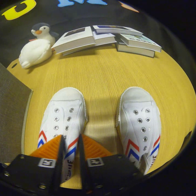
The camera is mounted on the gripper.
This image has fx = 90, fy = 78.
What is the depth value of the wooden table at pixel <103, 70>?
[A] 15 centimeters [B] 26 centimeters
[B]
What is the depth value of the plush penguin at pixel <37, 47>?
[A] 15 centimeters [B] 25 centimeters
[B]
What is the depth value of the surface at <49, 50>?
[A] 8 centimeters [B] 29 centimeters [C] 15 centimeters
[B]
What is the depth value of the surface at <140, 84>?
[A] 39 centimeters [B] 23 centimeters
[B]
What is the depth value of the surface at <68, 46>?
[A] 16 centimeters [B] 42 centimeters [C] 26 centimeters
[C]
What is the depth value of the surface at <3, 74>?
[A] 17 centimeters [B] 11 centimeters
[B]
Can you tell me which is farther away, the surface at <20, 79> or the surface at <139, 82>?
[A] the surface at <139, 82> [B] the surface at <20, 79>
[B]
